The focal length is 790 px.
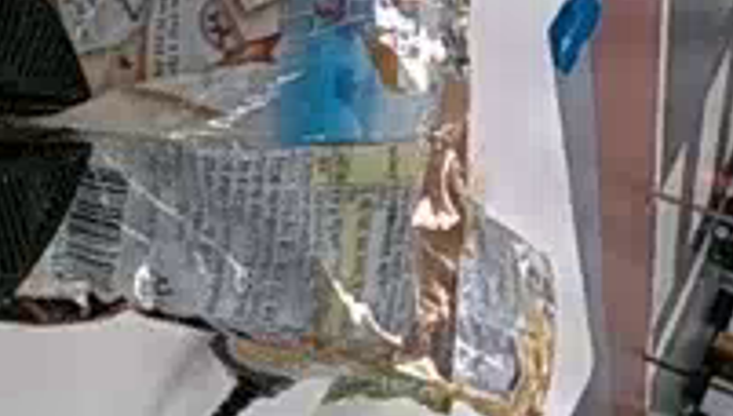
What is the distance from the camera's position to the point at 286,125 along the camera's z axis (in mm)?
226

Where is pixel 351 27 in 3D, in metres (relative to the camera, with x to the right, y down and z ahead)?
(-0.005, -0.056, 0.243)

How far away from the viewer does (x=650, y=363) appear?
7301 millimetres

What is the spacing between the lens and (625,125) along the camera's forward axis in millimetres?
4360

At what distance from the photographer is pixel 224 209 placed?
0.224 meters

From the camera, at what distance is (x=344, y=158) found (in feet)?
0.765

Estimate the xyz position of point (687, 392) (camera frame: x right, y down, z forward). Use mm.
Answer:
(3039, 1730, 7890)

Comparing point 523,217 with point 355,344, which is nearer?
point 355,344

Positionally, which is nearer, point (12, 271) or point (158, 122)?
point (12, 271)

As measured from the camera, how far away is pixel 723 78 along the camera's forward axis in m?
6.342

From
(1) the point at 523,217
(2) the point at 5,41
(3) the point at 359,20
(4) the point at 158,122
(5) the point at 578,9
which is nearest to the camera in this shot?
(2) the point at 5,41

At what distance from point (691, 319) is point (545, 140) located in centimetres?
816.5

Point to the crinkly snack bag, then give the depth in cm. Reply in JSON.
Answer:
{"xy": [355, 82], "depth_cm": 23.8}

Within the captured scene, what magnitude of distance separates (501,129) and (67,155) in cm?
59.6

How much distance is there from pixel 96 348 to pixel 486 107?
1.407 ft

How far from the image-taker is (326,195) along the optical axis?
231 mm

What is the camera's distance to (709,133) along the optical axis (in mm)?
6507

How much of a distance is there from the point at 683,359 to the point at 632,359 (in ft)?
4.148
